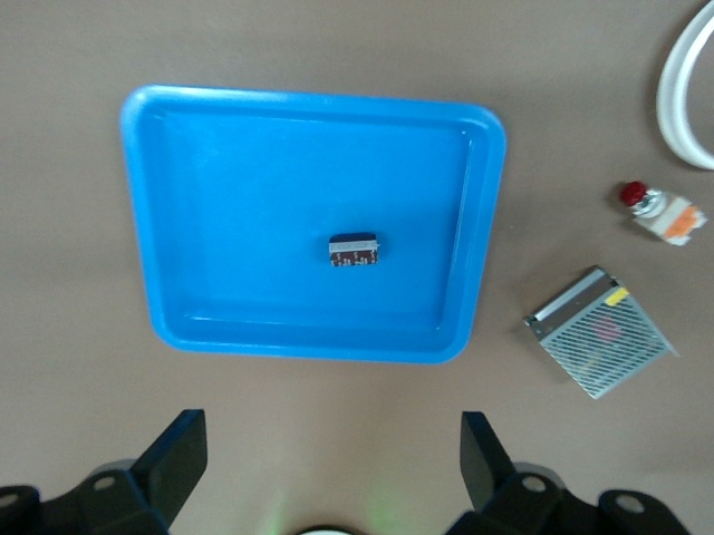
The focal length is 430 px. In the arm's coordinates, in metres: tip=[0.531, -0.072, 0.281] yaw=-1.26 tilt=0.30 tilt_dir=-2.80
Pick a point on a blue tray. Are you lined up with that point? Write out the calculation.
Blue tray: at (247, 178)
Where the gripper would land: (345, 225)
Gap right in the picture ~ -0.093 m
Gap up in the picture ~ 0.049 m
Picture right, in the arm's axes = (cos(yaw), sin(yaw)) = (cos(-1.26), sin(-1.26)) = (0.306, -0.952)
Picture up, in the arm's axes = (-sin(yaw), cos(yaw)) = (0.952, 0.306)
Move = gap right * picture right + gap up * picture up = -0.093 * (0.306, -0.952) + 0.049 * (0.952, 0.306) = (0.018, 0.104) m
Target = tip + move = (0.531, -0.072) + (0.018, 0.104) = (0.549, 0.032) m
Length of the move = sqrt(0.018**2 + 0.104**2) = 0.106 m
Lined up (within 0.02 m)? 0.106 >= 0.02, so no
